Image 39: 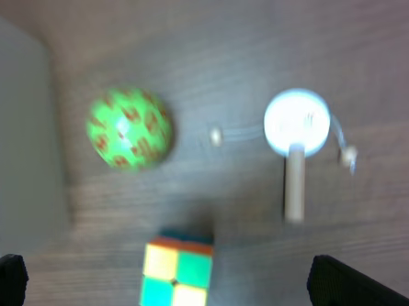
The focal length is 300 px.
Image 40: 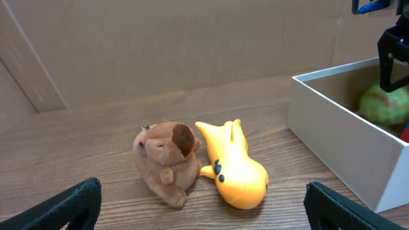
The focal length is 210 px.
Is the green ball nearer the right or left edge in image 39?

left

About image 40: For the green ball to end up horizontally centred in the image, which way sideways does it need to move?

left

